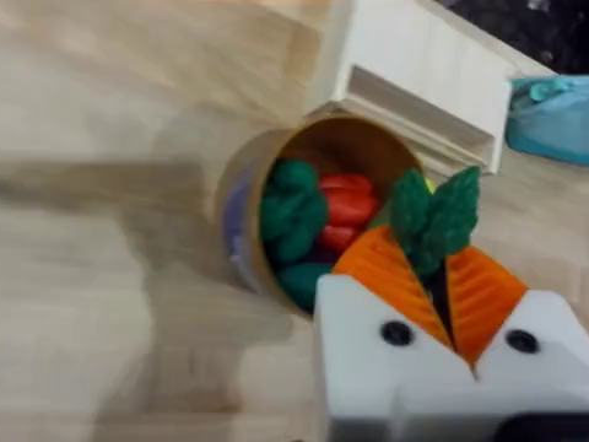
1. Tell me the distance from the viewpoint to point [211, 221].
345 millimetres
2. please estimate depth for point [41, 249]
294 millimetres
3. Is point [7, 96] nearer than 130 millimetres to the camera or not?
No
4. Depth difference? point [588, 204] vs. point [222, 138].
205 millimetres
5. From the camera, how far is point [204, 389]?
335 millimetres
